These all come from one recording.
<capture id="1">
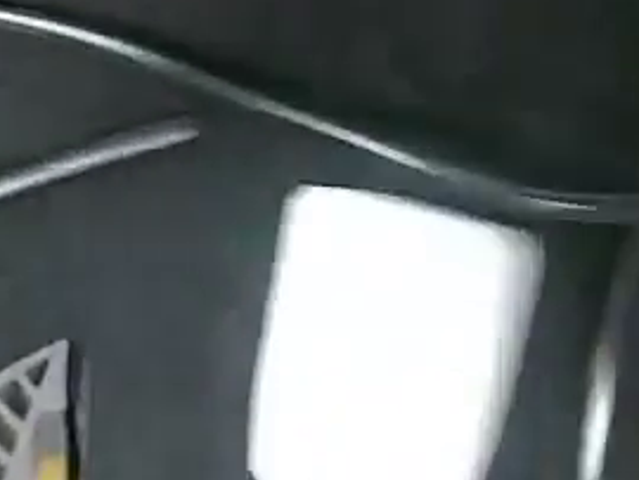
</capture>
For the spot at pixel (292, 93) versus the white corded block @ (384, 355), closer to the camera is the white corded block @ (384, 355).
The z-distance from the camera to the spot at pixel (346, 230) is 17 centimetres.
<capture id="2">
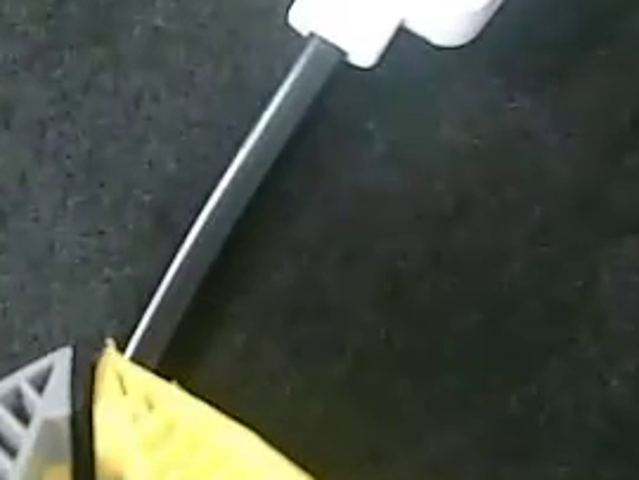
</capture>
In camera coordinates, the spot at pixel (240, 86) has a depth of 14 centimetres.
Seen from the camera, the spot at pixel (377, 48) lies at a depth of 13 centimetres.
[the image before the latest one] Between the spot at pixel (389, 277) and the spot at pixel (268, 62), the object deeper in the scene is the spot at pixel (268, 62).
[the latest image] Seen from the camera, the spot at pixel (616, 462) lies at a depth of 13 centimetres.
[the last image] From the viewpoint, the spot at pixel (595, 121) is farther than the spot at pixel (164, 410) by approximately 2 centimetres.
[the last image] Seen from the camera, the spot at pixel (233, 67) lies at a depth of 14 centimetres.
